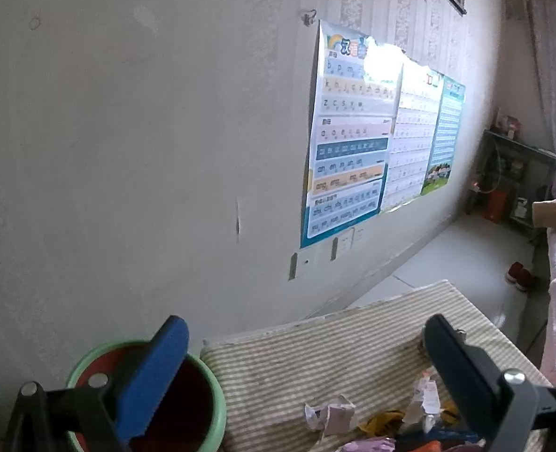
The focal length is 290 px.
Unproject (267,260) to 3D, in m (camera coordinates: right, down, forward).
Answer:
(-0.026, 0.088, 0.740)

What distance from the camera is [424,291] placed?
0.560 m

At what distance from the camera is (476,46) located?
113.9 cm

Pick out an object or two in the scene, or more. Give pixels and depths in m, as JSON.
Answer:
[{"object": "green-rimmed bin", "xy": [211, 411], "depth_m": 0.302}]

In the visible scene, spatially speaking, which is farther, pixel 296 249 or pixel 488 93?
pixel 488 93

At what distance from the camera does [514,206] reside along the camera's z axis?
1.848 m

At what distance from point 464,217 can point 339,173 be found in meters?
1.811

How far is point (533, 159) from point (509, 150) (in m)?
0.248

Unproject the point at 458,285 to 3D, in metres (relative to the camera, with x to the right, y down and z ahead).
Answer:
(0.939, 0.309, 1.283)

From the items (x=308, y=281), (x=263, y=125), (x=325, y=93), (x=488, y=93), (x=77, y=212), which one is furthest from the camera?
(x=488, y=93)

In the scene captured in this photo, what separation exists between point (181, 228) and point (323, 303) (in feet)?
2.156

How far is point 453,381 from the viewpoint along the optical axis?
7.3cm

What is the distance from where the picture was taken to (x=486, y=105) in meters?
1.617

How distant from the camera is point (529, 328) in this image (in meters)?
0.899

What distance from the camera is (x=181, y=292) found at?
595 mm

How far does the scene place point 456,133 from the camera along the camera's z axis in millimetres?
1324

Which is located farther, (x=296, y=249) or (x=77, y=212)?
(x=296, y=249)

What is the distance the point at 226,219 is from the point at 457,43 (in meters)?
1.329
